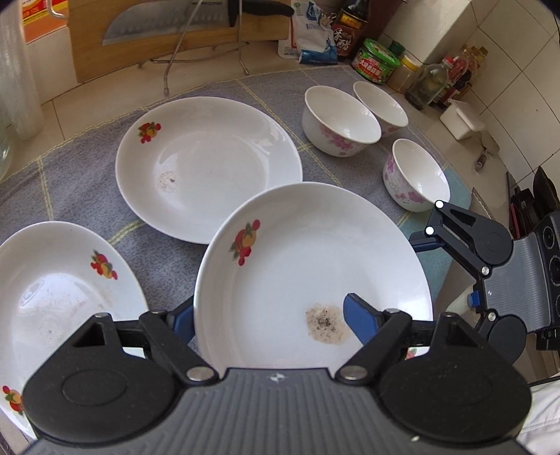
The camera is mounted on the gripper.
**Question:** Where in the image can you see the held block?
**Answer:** No held block in view, so I can't say.

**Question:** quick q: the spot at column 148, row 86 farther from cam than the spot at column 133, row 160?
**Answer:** yes

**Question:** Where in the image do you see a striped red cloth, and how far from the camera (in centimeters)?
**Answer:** This image doesn't seem to have a striped red cloth in it.

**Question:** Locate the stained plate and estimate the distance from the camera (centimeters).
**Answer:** column 315, row 263, 18 centimetres

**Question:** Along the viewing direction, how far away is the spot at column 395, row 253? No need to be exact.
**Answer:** The camera is 19 centimetres from the spot at column 395, row 253.

